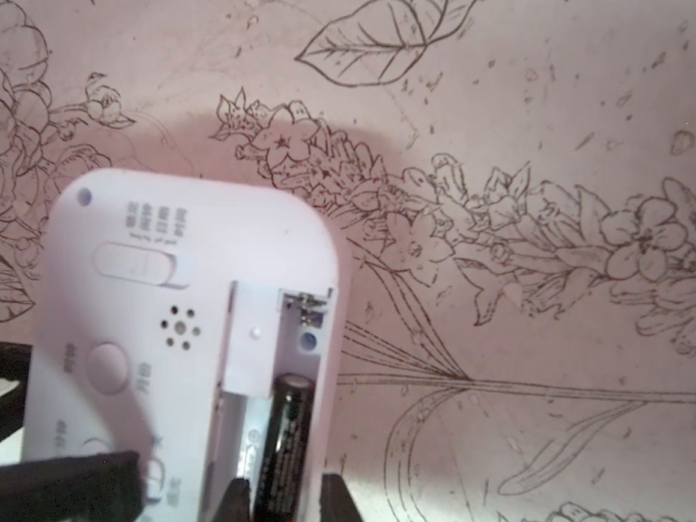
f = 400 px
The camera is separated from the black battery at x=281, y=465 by 91 mm.
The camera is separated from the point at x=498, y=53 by 133 mm.
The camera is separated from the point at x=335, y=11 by 135 mm.
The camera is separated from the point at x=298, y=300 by 92 mm.
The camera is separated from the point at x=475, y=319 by 132 mm.
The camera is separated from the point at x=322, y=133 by 135 mm.
